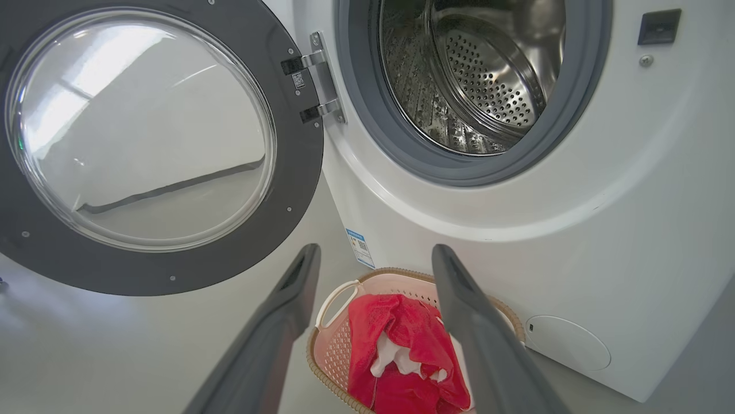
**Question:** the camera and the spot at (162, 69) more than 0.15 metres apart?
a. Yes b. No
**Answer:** a. Yes

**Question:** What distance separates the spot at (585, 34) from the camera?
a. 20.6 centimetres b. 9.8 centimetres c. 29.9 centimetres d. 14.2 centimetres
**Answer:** a. 20.6 centimetres

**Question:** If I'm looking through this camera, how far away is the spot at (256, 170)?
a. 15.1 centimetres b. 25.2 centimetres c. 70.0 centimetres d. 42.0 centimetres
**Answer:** d. 42.0 centimetres

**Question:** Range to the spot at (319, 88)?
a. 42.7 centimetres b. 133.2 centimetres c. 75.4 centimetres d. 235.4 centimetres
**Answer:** a. 42.7 centimetres

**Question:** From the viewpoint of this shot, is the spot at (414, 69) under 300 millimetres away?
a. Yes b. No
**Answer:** b. No

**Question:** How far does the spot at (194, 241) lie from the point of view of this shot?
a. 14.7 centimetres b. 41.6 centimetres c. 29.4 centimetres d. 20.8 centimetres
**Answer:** b. 41.6 centimetres

